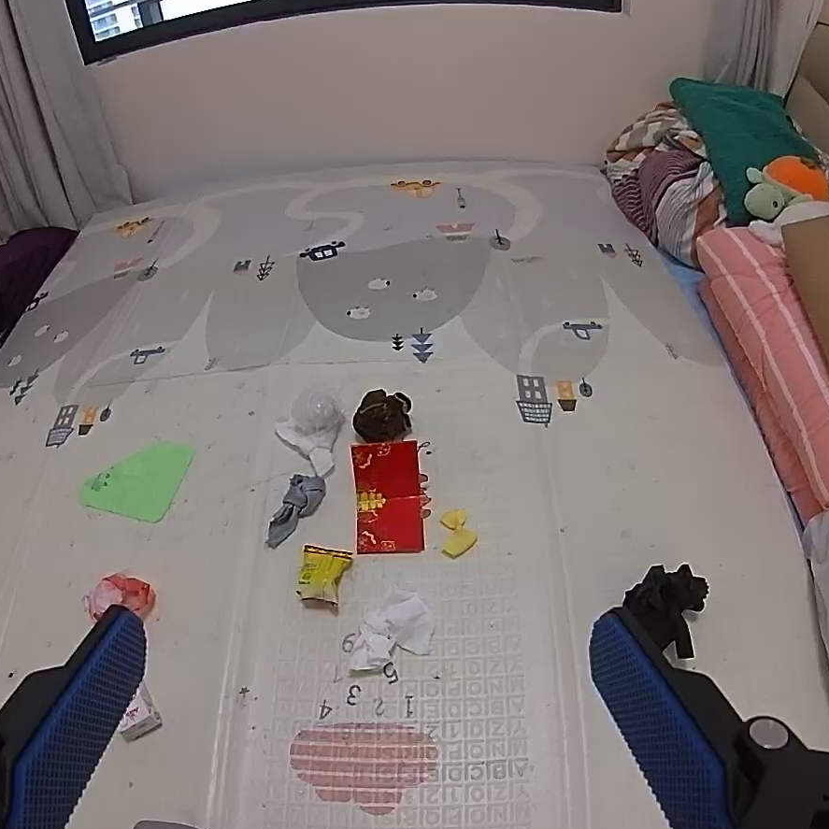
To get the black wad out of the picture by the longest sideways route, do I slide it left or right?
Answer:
Left.
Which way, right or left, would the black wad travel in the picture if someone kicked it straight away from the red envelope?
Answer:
Right.
